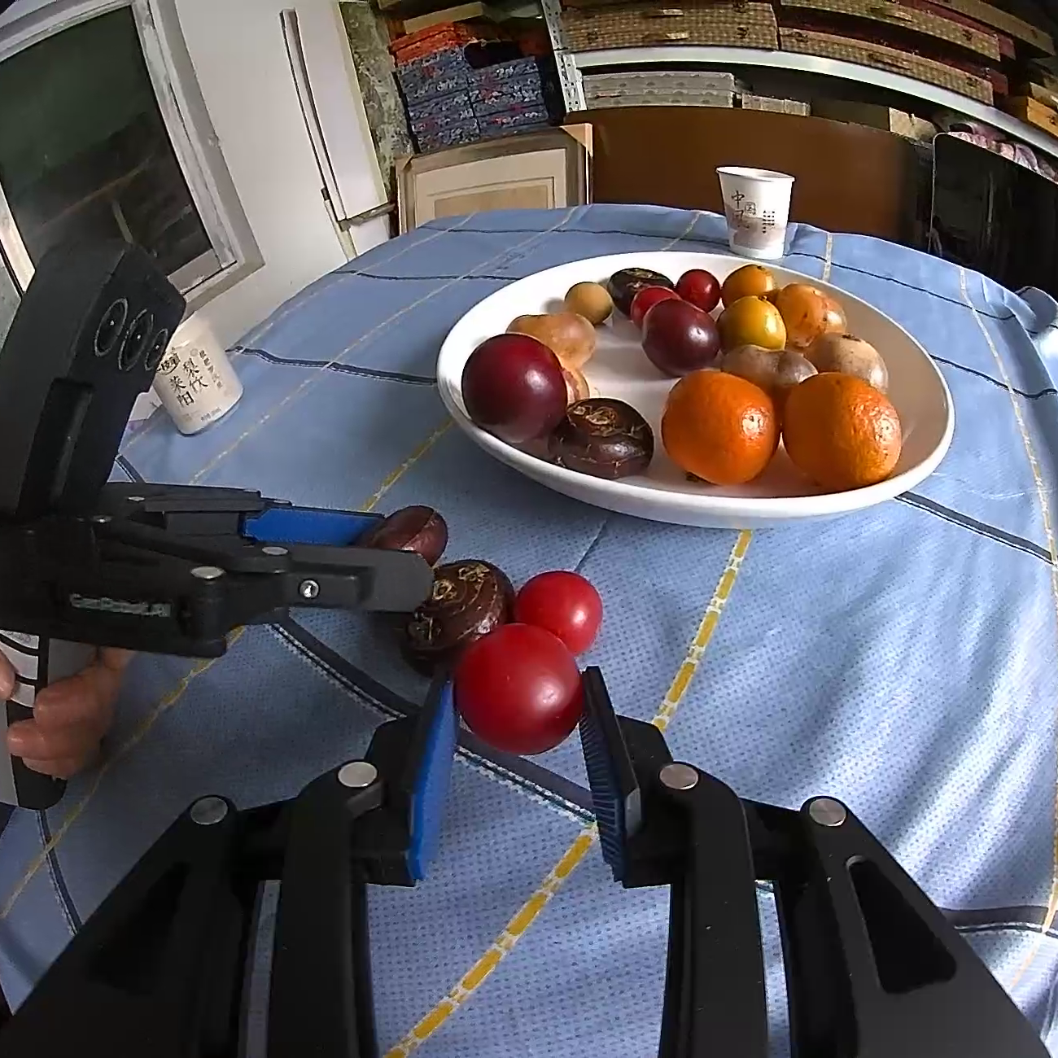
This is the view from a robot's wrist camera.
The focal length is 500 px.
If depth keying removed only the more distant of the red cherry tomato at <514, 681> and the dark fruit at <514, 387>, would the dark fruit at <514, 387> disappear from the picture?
Yes.
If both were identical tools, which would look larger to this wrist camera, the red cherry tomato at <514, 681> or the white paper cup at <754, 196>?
The red cherry tomato.
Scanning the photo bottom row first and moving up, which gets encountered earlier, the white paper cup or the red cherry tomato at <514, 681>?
The red cherry tomato.
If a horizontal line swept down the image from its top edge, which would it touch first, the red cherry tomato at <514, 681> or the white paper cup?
The white paper cup.
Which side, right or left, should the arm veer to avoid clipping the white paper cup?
Left.
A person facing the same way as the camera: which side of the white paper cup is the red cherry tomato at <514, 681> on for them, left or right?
Left.
